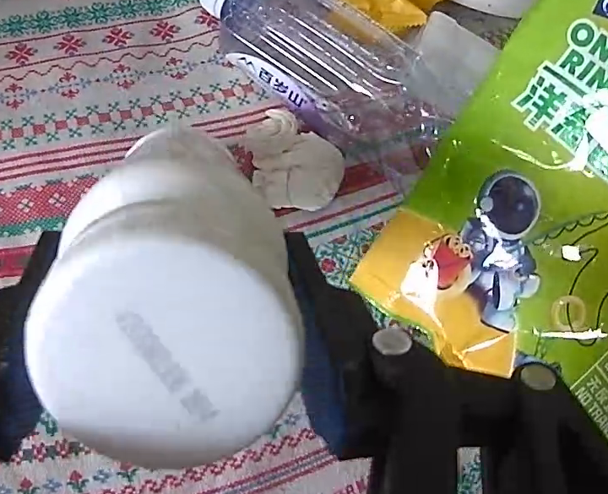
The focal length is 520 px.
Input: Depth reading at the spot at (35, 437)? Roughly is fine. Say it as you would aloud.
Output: one hundred seventy-one millimetres
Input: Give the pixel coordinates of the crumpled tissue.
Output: (295, 163)
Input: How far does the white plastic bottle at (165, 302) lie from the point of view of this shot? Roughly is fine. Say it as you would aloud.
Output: sixty-seven millimetres
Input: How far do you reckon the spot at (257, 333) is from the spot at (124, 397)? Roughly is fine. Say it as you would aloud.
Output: twenty-one millimetres
